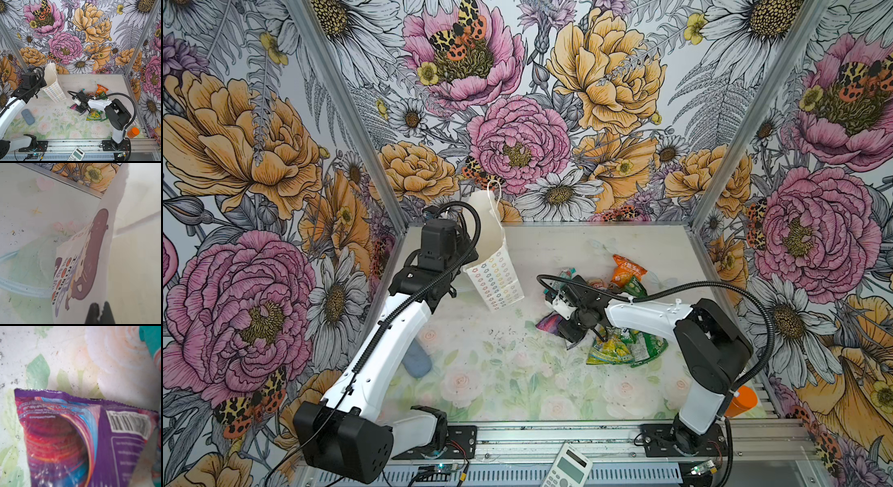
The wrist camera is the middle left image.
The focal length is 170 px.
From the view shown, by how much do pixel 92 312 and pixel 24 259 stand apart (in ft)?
1.108

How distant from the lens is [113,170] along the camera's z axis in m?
0.470

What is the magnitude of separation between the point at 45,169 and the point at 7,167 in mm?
109

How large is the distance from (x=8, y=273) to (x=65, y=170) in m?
0.327

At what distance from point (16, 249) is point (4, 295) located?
0.302 feet

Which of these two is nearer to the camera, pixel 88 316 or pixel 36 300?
pixel 88 316

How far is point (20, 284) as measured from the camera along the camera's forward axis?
0.381 meters

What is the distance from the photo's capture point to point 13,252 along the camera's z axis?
1.319 ft

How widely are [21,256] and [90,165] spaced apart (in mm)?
303

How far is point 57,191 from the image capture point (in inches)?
19.42

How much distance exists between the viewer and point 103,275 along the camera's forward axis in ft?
0.324

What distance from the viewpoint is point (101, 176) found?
0.503 m

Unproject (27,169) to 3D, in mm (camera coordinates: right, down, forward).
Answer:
(-156, -209, 496)

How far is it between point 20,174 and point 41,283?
296mm

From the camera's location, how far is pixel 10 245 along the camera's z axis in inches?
15.97

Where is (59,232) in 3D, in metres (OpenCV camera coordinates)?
(-0.053, -0.030, 0.446)

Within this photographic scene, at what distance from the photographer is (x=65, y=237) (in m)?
0.445

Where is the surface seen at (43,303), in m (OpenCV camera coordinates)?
(-0.074, 0.113, 0.378)

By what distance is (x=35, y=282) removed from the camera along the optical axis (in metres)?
0.390
